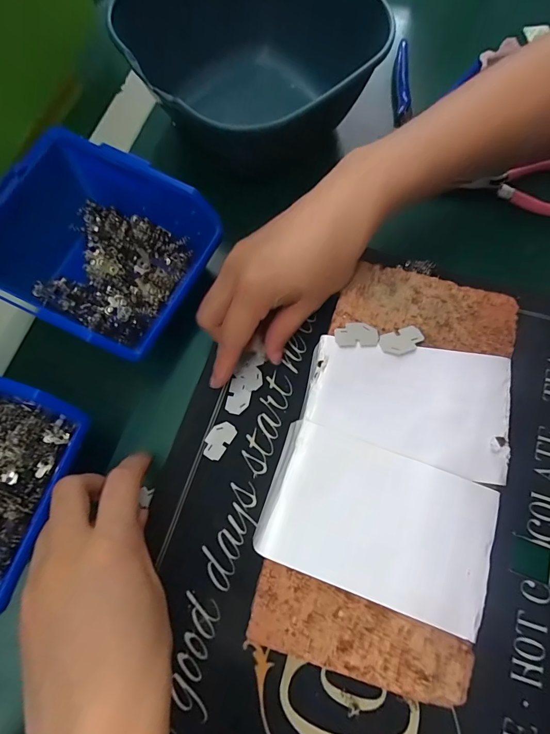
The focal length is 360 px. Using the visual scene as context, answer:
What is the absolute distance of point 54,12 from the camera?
1.083 feet

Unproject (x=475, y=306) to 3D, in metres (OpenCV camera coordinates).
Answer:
(0.126, -0.038, 0.223)

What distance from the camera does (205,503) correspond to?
23.3 cm

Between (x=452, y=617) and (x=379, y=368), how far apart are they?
13.1cm

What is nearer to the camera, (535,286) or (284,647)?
(284,647)

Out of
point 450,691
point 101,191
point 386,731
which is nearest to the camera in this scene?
point 450,691

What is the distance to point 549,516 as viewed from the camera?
23.2cm

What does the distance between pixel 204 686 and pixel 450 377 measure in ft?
0.76

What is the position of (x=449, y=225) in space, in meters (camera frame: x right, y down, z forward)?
(0.144, -0.117, 0.294)

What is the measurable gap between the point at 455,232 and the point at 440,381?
0.517ft

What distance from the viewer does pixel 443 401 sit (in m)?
0.20

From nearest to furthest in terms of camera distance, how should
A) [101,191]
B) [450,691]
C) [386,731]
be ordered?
[450,691] < [386,731] < [101,191]

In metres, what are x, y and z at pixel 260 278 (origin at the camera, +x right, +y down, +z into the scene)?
(-0.008, -0.048, 0.192)

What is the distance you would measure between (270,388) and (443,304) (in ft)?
0.41

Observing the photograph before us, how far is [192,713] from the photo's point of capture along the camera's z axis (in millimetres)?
204

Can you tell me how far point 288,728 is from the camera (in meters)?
0.20

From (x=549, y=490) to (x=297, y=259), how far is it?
22.6 cm

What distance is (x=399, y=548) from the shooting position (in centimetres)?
18.6

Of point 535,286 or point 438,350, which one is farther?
point 535,286

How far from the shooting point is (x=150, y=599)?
0.17m

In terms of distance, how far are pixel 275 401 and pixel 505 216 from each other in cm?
25.3

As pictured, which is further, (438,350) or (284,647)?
(438,350)

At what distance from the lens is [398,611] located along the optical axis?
177 mm
